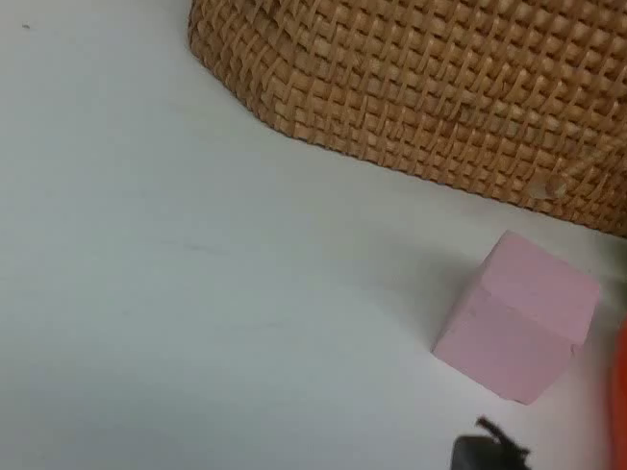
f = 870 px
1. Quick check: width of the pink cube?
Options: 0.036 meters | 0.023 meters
0.036 meters
